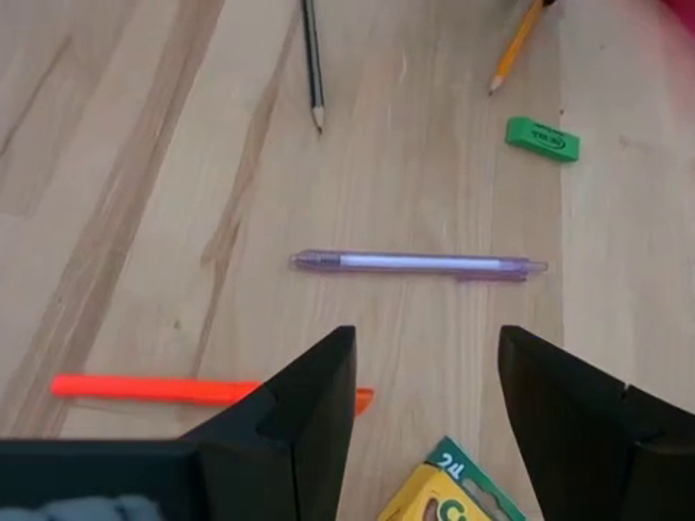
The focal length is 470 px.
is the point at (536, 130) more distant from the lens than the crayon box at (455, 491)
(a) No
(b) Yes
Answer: b
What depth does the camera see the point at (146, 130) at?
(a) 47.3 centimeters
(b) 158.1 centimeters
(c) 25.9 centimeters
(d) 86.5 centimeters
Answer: c
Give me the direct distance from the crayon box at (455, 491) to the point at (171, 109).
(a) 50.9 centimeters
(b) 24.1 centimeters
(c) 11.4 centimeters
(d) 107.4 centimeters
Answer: b
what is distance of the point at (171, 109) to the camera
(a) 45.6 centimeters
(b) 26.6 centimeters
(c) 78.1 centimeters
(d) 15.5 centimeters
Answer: b
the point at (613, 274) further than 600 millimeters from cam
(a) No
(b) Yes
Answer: a
